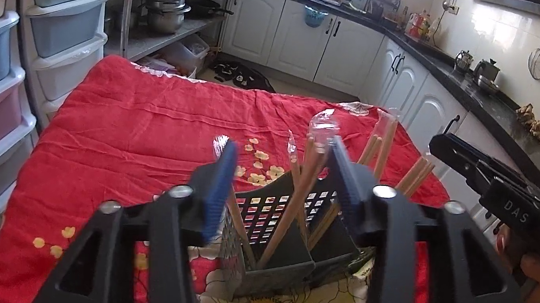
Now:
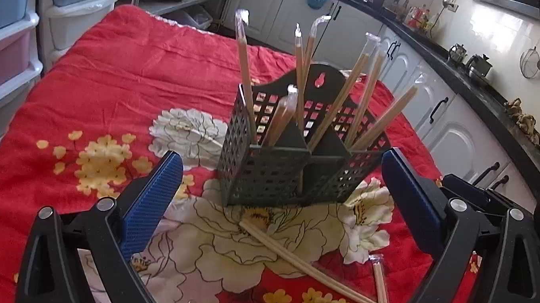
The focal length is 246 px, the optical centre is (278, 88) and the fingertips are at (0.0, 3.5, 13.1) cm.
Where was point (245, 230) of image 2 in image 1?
out of view
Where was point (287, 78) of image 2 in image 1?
[282, 180]
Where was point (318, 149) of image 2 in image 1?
[325, 238]
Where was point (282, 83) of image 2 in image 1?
[278, 186]
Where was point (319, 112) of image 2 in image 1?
[324, 199]
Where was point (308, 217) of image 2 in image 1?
[317, 299]
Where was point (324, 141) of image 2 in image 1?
[331, 231]
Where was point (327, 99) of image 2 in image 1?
[332, 189]
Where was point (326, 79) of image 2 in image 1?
[329, 172]
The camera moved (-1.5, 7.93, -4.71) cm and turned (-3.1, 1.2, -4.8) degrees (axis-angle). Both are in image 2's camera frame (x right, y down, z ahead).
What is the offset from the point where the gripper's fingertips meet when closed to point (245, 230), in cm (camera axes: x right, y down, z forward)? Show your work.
Same point in image 1: out of view, so can't triangulate
Depth by eye ≈ 22.6 cm
Right of the camera ≈ -3.4 cm
Down from the camera ≈ 15.0 cm
From the fingertips = (right, down, depth) - fingertips = (-3.4, 15.0, 22.6) - (0.0, 3.5, 13.1) = (-3.4, 11.5, 9.5) cm
Between the fingers? no
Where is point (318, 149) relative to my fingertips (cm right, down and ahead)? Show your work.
Same point in image 1: (325, 238)
Lens distortion: too large to triangulate
Depth by eye ≈ 27.7 cm
Right of the camera ≈ 4.7 cm
Down from the camera ≈ 7.1 cm
From the fingertips = (right, down, depth) - fingertips = (4.7, 7.1, 27.7) - (0.0, 3.5, 13.1) = (4.7, 3.6, 14.6) cm
Between the fingers? no
